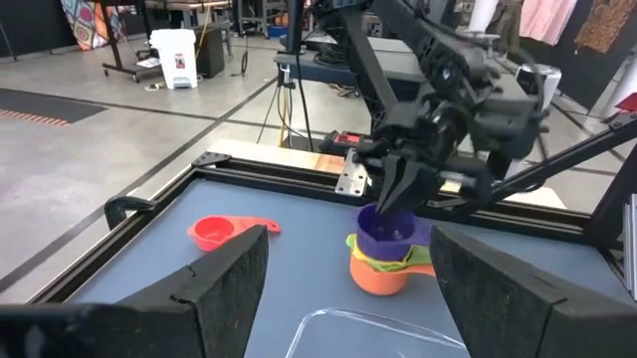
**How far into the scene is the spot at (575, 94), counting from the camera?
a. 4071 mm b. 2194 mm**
a.

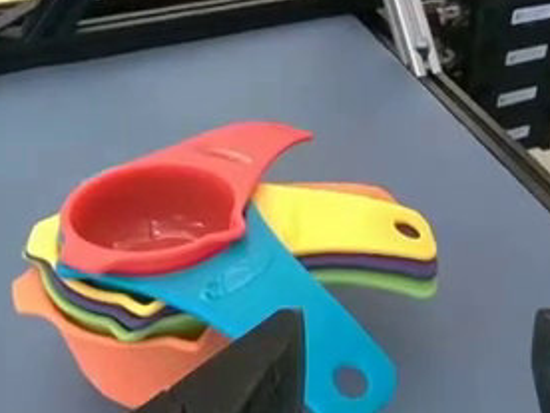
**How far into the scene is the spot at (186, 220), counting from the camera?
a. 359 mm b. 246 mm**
b.

